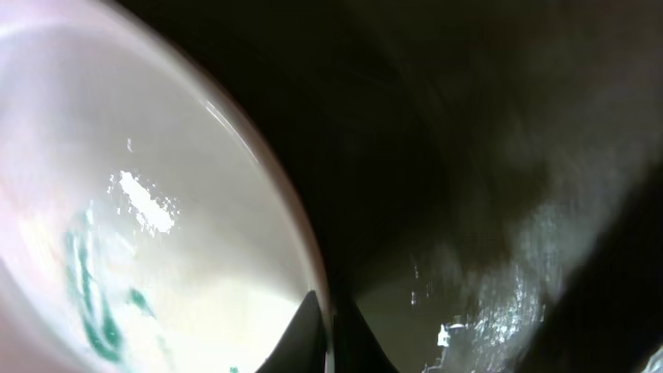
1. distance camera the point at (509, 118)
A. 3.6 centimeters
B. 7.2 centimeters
B. 7.2 centimeters
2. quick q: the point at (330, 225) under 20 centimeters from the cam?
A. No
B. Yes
B. Yes
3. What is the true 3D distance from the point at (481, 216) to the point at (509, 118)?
2.4 centimeters
